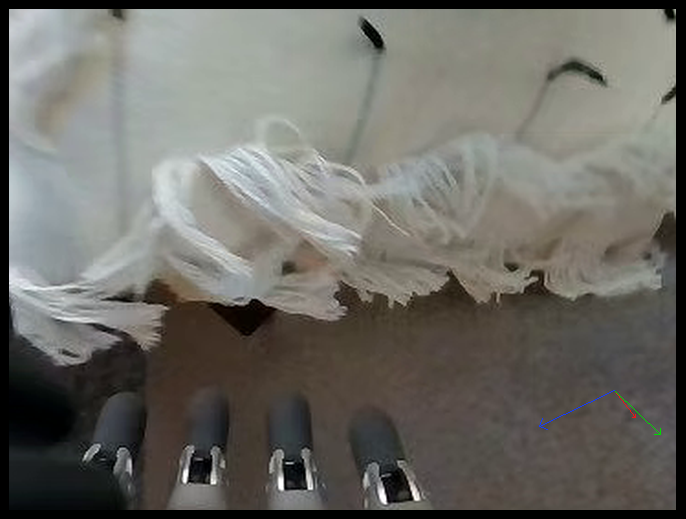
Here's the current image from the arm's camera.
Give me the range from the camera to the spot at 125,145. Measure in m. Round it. 0.16m
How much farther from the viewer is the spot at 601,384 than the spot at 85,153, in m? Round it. 0.22m
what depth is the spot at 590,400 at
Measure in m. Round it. 0.38m
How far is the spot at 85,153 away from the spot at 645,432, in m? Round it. 0.36m
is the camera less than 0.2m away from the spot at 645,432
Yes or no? No
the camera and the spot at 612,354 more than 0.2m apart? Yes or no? Yes
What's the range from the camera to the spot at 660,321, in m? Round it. 0.36m
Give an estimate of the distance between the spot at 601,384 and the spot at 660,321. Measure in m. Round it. 0.05m
